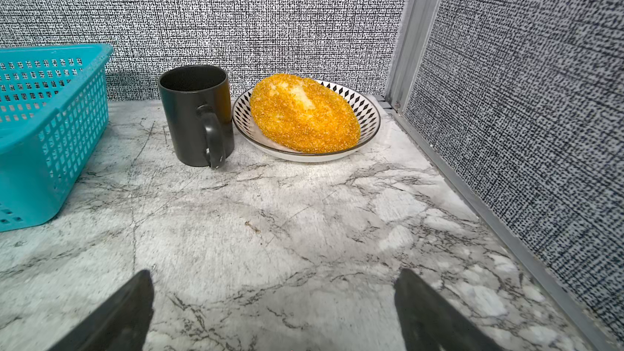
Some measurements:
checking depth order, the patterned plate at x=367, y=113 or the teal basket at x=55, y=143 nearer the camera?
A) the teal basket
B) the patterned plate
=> A
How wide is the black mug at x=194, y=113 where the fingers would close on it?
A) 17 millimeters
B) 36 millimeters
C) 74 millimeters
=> C
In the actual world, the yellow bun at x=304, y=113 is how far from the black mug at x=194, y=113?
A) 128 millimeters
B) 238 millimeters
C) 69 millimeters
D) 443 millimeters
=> A
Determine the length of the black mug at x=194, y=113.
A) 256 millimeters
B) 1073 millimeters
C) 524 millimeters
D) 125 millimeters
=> D
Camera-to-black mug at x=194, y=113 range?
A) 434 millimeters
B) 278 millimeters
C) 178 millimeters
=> B
